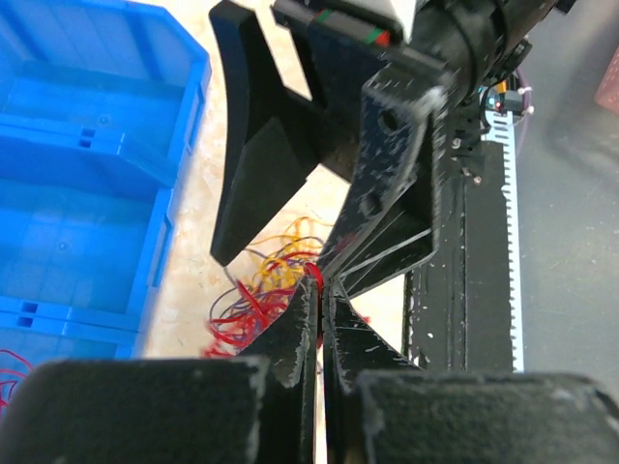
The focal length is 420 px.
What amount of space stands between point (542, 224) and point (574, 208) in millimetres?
51

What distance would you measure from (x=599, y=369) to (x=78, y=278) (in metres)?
0.57

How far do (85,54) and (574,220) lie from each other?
608 millimetres

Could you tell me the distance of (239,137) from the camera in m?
0.19

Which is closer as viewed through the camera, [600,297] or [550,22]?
[600,297]

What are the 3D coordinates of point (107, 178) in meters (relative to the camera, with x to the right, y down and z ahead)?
(-0.199, -0.053, 0.417)

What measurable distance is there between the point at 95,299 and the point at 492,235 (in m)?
0.44

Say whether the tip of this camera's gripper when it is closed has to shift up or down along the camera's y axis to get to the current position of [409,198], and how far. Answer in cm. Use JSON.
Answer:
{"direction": "up", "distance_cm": 3.3}

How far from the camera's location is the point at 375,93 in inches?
4.77

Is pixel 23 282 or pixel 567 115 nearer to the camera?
pixel 23 282

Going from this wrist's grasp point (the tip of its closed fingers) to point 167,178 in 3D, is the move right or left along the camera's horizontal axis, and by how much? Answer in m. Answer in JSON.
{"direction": "left", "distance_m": 0.142}

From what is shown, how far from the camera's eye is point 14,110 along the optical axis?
48.1cm

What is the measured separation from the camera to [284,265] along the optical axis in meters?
0.46

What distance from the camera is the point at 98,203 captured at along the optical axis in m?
0.46

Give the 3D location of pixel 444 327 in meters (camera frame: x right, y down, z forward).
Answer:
(0.148, 0.104, 0.453)

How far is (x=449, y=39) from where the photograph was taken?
0.536ft

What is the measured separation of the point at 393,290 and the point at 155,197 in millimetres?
276

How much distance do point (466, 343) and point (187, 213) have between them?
13.30 inches

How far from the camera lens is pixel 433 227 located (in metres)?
0.17

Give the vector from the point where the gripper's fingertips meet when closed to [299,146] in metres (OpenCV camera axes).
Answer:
(-0.009, -0.064, 0.068)

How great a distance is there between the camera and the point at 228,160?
0.20m

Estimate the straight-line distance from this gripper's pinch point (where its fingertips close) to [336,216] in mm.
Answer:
333

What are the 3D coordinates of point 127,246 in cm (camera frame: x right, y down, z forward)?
(-19.4, 1.5, 45.0)

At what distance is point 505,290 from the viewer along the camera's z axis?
46.5cm

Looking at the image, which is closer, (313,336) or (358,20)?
(313,336)

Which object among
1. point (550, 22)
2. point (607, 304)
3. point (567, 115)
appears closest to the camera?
point (607, 304)

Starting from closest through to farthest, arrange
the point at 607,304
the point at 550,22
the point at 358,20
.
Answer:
the point at 358,20, the point at 607,304, the point at 550,22
